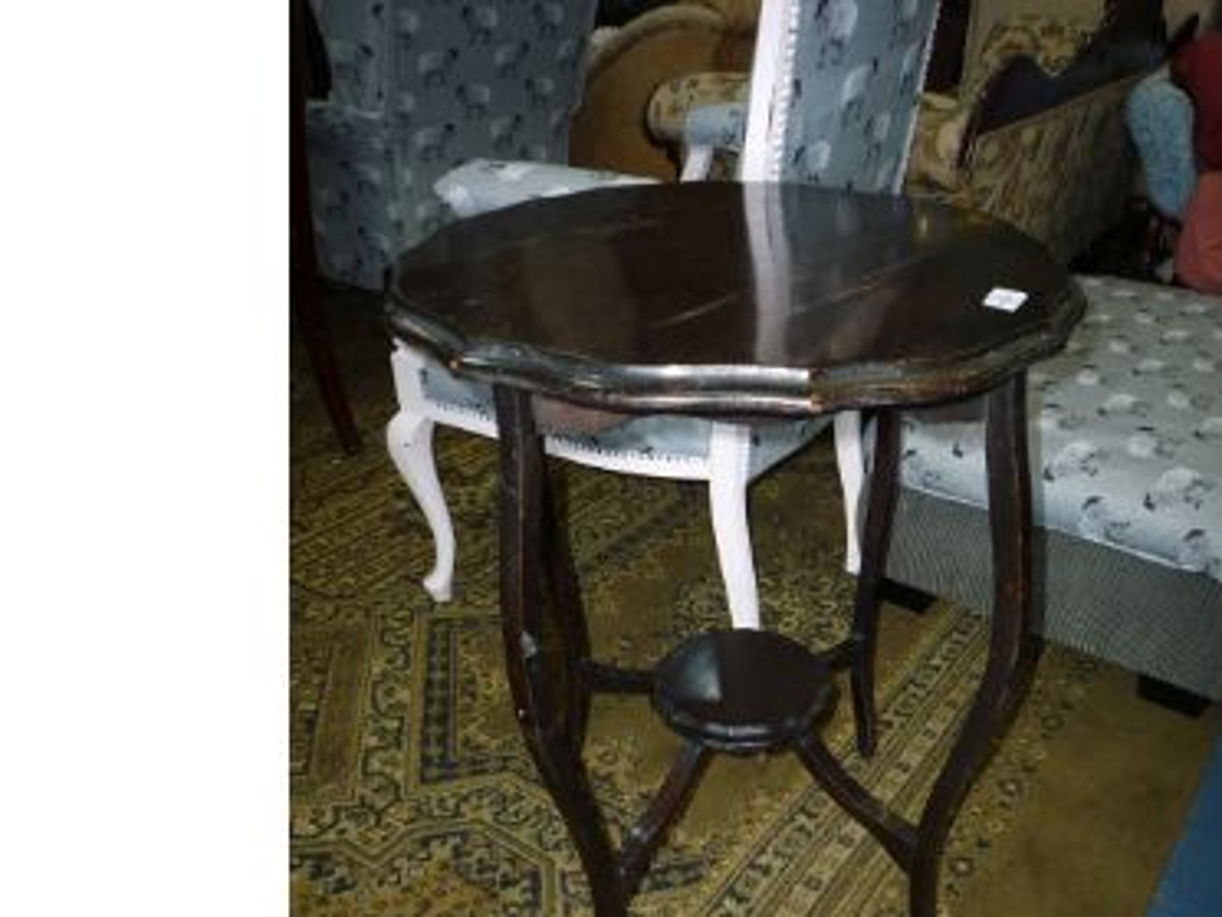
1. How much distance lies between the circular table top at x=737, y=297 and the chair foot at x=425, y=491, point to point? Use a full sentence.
The estimated distance from the chair foot at x=425, y=491 to the circular table top at x=737, y=297 is 3.1 feet.
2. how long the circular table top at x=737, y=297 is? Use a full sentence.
The object referred to as the circular table top at x=737, y=297 is roughly 1.9 feet long.
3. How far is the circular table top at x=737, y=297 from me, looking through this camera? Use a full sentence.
Measured from the camera, the circular table top at x=737, y=297 is 3.9 feet away.
